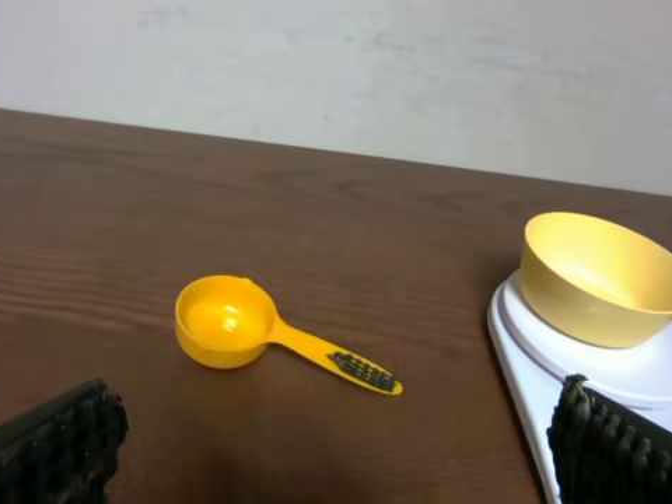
Q: Distance between end-effector fingertips and the white scale @ (648, 377)? Roughly is fine. Write numbers in words.
A: Twenty-eight centimetres
Q: Should the end effector go left or right so it's aligned with the yellow scoop @ (231, 322)?
A: Left
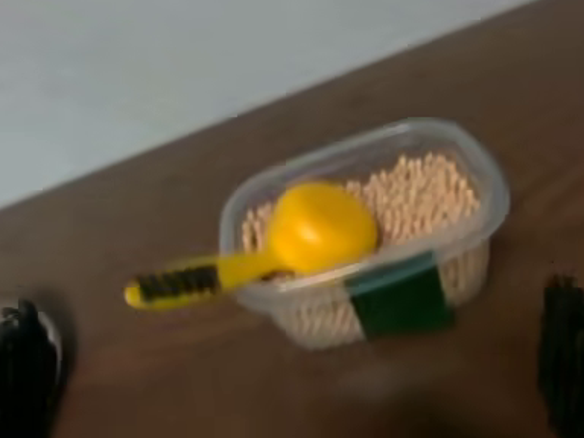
Q: Distance between end-effector fingertips and the yellow scoop @ (321, 234)? Roughly is fine. Write numbers in words.
A: Eighteen centimetres
